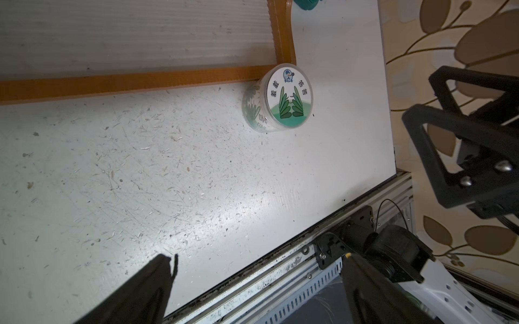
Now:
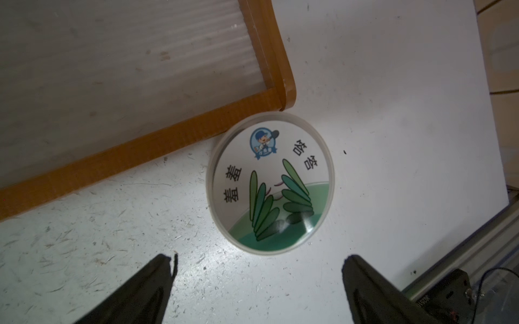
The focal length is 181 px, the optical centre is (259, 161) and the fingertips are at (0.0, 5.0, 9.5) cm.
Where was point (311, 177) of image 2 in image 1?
[304, 98]
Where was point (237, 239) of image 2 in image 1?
[273, 114]
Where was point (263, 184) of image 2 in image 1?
[286, 94]
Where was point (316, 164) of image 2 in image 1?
[306, 93]
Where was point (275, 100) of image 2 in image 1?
[289, 61]
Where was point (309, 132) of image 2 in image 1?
[305, 78]
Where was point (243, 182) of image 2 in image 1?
[278, 90]
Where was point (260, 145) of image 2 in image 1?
[287, 76]
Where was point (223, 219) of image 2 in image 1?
[269, 103]
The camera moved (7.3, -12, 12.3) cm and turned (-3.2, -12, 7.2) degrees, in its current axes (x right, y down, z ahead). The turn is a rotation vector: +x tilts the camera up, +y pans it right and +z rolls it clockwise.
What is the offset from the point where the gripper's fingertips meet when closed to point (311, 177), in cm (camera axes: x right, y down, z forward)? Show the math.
Match in image 1: (304, 98)
Lens distortion: small, but non-square pixels can throw off triangulation
Estimated depth ≈ 11.5 cm
Right of the camera = (x - centre x) * depth / focal length = (311 - 259) * 11.5 / 181 = 3.3 cm
Down from the camera = (y - centre y) * depth / focal length = (177 - 161) * 11.5 / 181 = 1.0 cm
Offset = (right, down, depth) - fingertips = (3.3, 1.0, 11.5) - (0.0, 5.0, 9.5) = (3.3, -4.0, 2.0) cm
If I closed now, would that point be between the fingertips? no
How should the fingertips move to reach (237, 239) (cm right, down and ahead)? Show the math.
Match in image 1: (273, 114)
Lens distortion: small, but non-square pixels can throw off triangulation
Estimated depth ≈ 10.7 cm
Right of the camera ≈ -1.3 cm
Down from the camera ≈ 4.3 cm
Offset = (right, down, depth) - fingertips = (-1.3, 4.3, 10.7) - (0.0, 5.0, 9.5) = (-1.3, -0.7, 1.2) cm
If I closed now, would that point be between the fingertips? maybe
